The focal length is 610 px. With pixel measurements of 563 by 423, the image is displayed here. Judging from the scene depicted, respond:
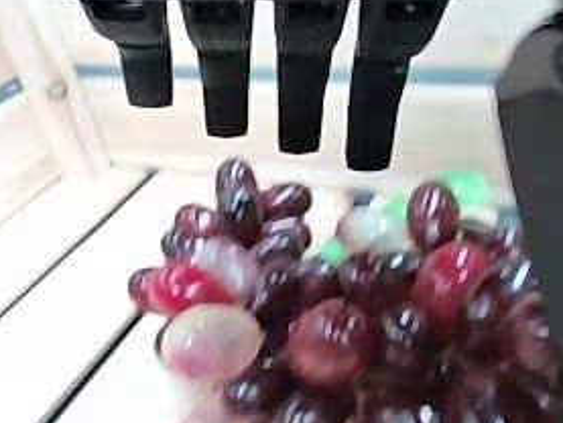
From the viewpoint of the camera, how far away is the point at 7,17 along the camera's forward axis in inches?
13.31

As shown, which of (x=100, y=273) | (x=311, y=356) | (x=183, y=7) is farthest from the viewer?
(x=100, y=273)

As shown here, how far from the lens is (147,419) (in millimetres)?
228

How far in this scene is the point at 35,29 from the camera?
13.48 inches

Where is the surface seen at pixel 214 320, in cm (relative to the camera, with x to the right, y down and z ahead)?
(-2.1, 3.4, 19.2)

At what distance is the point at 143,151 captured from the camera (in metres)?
0.37

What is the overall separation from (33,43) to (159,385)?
0.705 ft

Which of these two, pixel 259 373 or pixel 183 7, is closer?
pixel 183 7

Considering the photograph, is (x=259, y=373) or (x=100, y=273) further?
(x=100, y=273)

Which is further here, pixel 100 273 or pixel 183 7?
pixel 100 273

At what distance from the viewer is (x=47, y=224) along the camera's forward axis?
13.42 inches

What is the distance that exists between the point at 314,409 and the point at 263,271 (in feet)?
0.18

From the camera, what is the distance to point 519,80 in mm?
75

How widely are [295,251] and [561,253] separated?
0.15m

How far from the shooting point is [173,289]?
21.3cm

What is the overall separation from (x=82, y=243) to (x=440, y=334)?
0.677 feet

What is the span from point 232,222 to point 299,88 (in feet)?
0.33

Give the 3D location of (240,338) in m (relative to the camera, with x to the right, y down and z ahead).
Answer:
(-0.013, 0.039, 0.192)

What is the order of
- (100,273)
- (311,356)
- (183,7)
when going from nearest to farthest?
(183,7), (311,356), (100,273)

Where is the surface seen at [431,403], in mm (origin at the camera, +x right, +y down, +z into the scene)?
(40, 52, 171)

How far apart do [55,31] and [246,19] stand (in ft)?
0.83

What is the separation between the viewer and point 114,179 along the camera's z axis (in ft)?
1.21

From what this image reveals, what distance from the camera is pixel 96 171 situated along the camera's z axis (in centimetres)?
37.5
